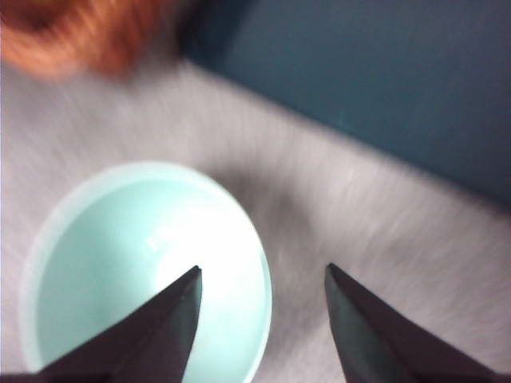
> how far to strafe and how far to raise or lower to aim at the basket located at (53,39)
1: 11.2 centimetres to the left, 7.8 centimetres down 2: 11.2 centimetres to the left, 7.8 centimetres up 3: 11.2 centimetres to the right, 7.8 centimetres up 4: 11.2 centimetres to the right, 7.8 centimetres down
2
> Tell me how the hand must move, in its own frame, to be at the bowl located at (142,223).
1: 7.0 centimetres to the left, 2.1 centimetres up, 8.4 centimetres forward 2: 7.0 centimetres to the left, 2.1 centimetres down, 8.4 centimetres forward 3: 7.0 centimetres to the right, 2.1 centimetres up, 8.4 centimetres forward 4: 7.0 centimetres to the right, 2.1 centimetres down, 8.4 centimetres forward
2
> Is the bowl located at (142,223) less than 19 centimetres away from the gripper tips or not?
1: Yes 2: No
1
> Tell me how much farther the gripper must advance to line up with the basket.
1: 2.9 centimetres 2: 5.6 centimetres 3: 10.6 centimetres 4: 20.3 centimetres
3
